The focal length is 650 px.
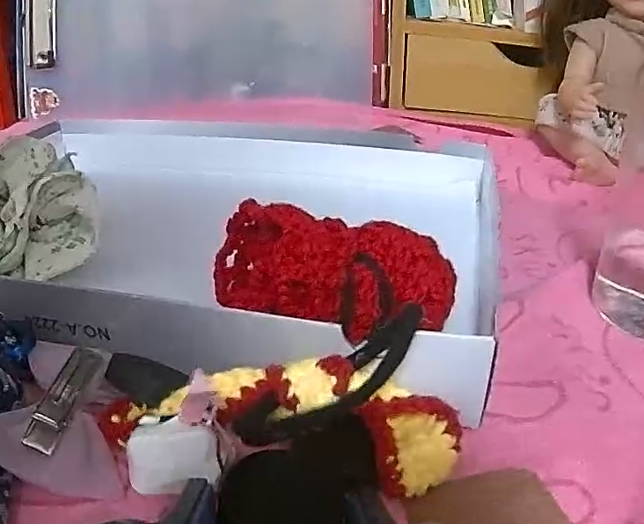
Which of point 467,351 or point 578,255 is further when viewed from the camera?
point 578,255

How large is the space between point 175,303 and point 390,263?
0.07 m

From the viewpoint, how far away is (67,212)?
0.27 meters

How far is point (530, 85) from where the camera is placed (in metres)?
0.57

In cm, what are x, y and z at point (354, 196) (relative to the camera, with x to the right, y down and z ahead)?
(1.9, -3.8, 38.0)

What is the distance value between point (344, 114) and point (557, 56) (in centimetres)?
19.3

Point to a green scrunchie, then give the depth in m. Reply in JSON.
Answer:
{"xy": [19, 215], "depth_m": 0.261}

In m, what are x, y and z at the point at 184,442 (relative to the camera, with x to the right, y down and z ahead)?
(-0.036, 0.047, 0.163)

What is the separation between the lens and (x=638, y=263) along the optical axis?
266 millimetres

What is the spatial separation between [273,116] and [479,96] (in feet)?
0.62

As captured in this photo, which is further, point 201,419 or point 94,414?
point 94,414

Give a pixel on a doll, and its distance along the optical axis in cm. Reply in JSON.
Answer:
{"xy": [640, 34], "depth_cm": 46.5}

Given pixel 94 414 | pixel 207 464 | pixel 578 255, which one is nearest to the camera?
pixel 207 464

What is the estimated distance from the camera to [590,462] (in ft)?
0.64

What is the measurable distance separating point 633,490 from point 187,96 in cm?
51.0

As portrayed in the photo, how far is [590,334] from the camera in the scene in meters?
0.26

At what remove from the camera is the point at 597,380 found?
0.23 metres

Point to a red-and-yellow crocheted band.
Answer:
(411, 439)

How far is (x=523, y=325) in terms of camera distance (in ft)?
0.87

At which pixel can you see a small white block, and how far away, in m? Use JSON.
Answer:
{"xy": [169, 461], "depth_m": 0.162}

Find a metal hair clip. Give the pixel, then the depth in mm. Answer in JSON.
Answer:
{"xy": [59, 409], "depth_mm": 183}

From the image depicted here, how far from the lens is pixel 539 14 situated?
546mm
